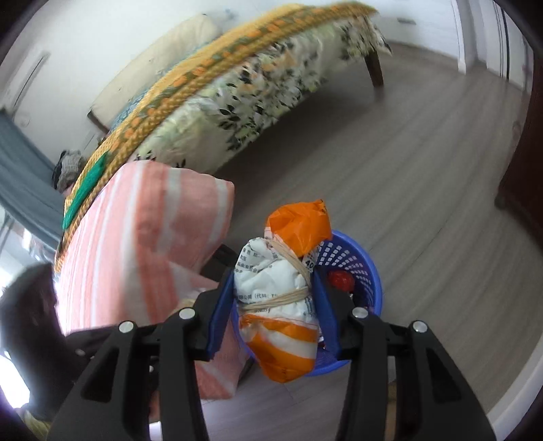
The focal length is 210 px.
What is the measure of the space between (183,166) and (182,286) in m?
0.467

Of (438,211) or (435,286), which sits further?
(438,211)

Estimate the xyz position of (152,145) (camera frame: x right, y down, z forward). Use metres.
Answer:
(-0.372, -0.247, 0.544)

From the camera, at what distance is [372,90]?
0.834 m

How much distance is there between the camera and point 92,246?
31.2cm

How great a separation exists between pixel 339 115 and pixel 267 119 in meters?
0.406

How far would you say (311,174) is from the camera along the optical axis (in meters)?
0.758

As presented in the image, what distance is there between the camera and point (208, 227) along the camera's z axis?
38.4 cm

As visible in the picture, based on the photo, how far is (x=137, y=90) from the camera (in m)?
1.544

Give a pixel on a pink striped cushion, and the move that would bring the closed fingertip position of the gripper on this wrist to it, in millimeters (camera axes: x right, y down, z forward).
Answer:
(142, 244), offset (-167, -10, 104)

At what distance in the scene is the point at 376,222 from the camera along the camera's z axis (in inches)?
22.30

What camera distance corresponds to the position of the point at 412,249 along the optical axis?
0.479 m

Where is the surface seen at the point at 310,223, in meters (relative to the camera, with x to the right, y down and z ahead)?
(0.022, 0.000, 0.113)

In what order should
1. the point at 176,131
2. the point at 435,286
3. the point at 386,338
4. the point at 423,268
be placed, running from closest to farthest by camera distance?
1. the point at 386,338
2. the point at 435,286
3. the point at 423,268
4. the point at 176,131

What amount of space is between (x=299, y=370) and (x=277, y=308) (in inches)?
1.43

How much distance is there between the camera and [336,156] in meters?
0.746

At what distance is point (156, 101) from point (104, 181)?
31.9 cm

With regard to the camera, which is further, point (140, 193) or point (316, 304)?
point (140, 193)
